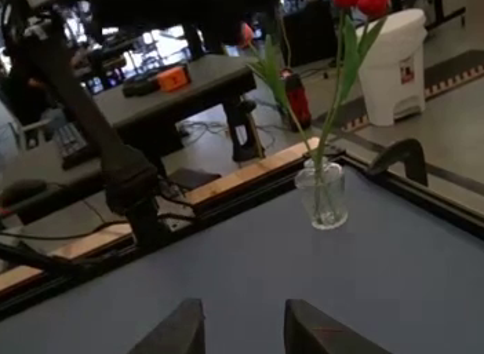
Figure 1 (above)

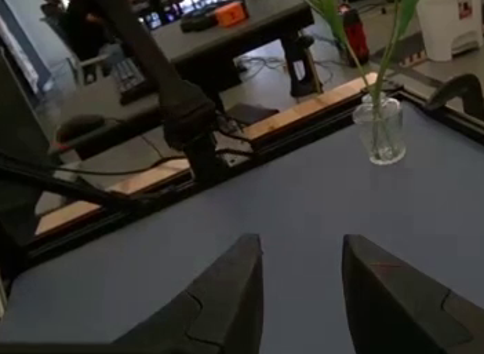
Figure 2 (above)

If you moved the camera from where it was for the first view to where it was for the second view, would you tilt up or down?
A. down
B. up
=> A
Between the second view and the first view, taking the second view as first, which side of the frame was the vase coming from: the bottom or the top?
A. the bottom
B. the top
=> B
